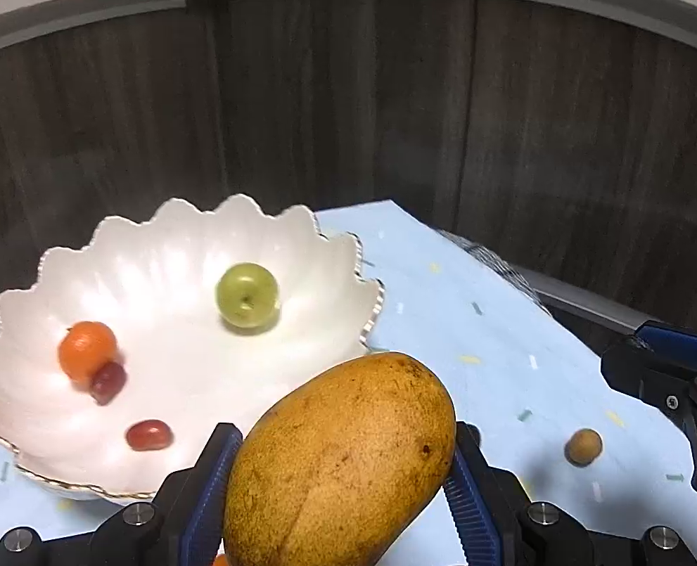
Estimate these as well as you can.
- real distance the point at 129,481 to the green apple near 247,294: 6 inches.
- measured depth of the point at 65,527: 7 inches.
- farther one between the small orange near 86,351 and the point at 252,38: The point at 252,38.
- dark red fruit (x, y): 110,381
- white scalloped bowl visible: Yep.
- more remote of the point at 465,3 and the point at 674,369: The point at 465,3.
